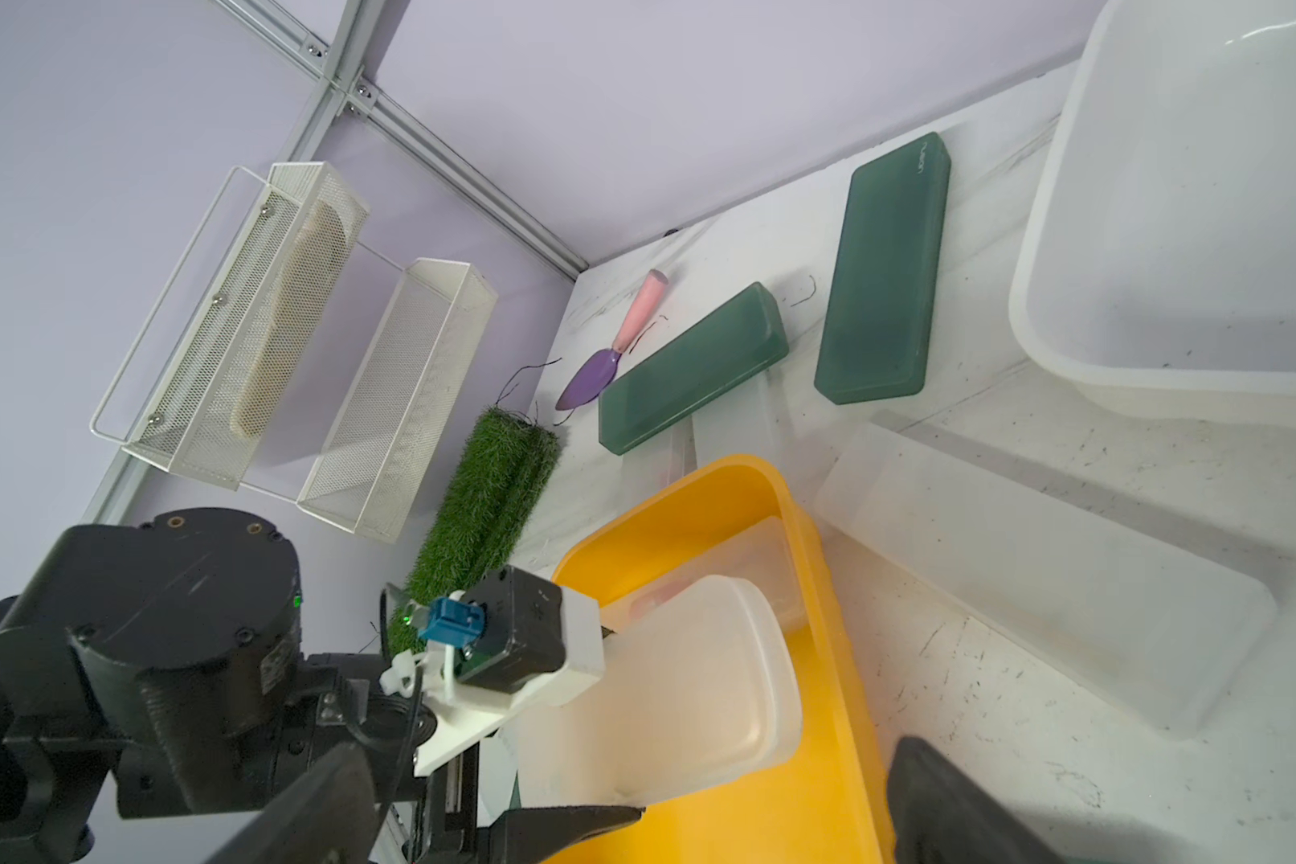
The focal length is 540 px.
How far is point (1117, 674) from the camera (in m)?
0.226
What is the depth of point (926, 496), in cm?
31.0
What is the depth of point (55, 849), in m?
0.179
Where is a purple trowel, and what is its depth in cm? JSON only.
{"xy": [601, 364], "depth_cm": 69.5}
